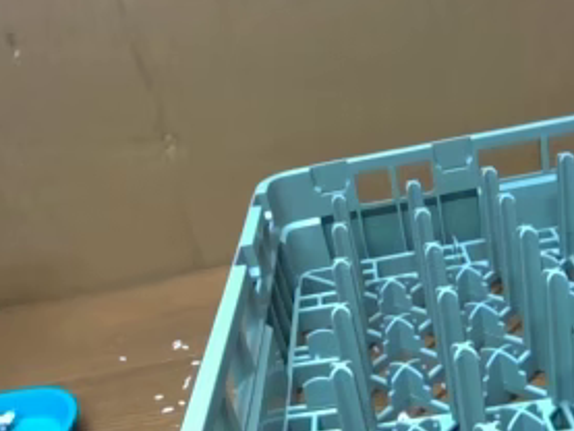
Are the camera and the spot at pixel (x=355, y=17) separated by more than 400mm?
Yes
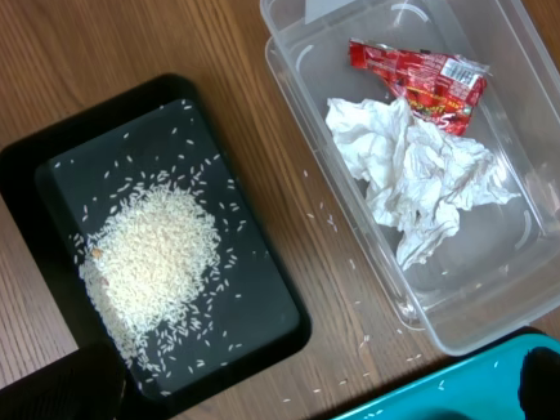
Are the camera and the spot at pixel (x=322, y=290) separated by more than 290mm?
Yes
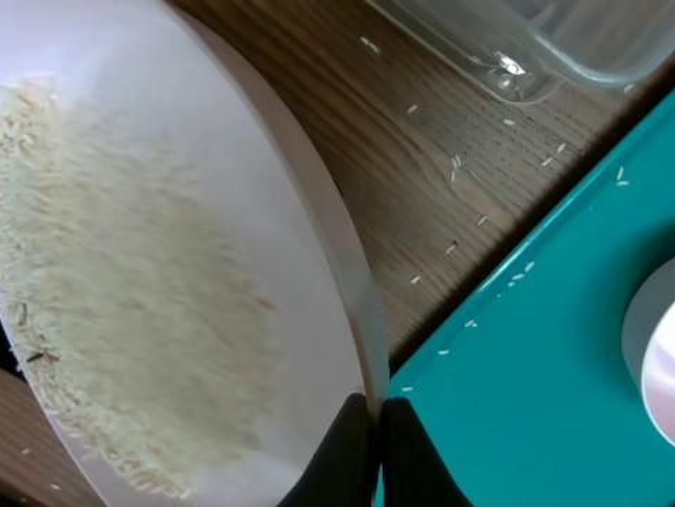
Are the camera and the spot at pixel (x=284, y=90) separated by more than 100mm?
Yes
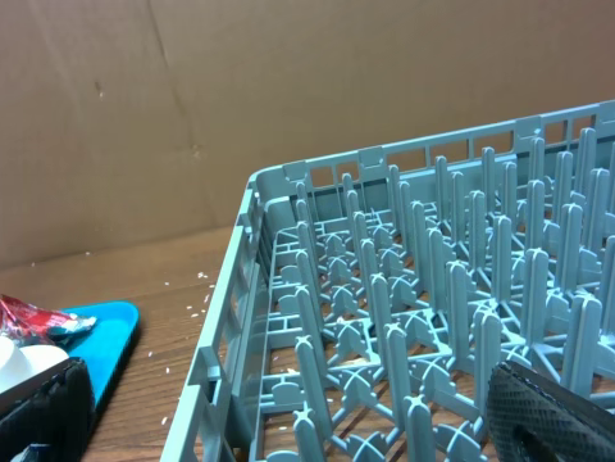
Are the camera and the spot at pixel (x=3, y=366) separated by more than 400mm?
No
